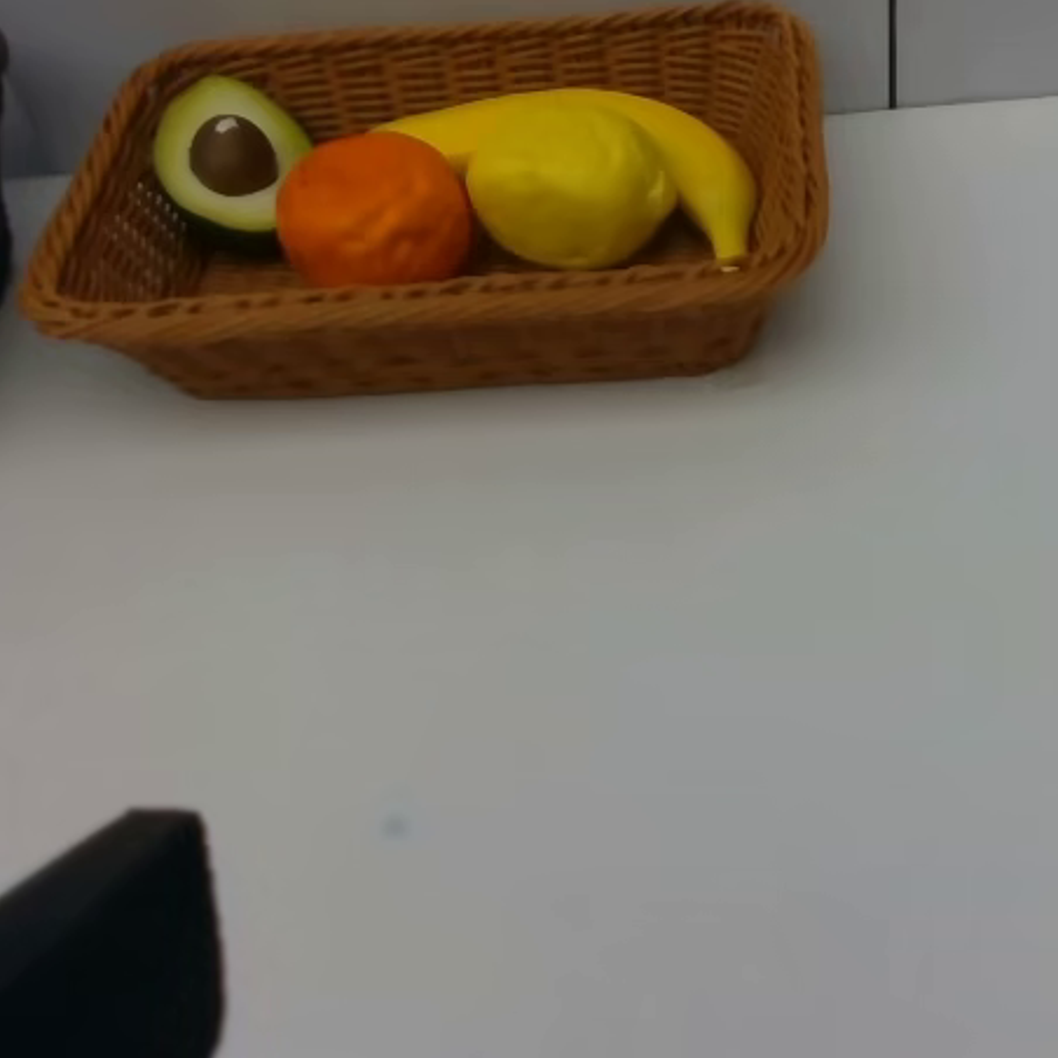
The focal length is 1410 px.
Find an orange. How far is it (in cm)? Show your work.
Location: (373, 209)
Endpoints: (276, 212), (468, 205)
Apparent size = sqrt((468 - 276)^2 + (212 - 205)^2) = 192 px
True size ≈ 7.3 cm
Distance = focal length * true size / apparent size = 1410 * 7.3 / 192 = 53.6 cm
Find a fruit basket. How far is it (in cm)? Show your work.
Location: (122, 275)
Endpoints: (43, 237), (825, 180)
Apparent size = sqrt((825 - 43)^2 + (237 - 180)^2) = 784 px
True size ≈ 29.6 cm
Distance = focal length * true size / apparent size = 1410 * 29.6 / 784 = 53.2 cm
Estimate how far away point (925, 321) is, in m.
0.57
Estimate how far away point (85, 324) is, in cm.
50.1
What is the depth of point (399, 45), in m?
0.62
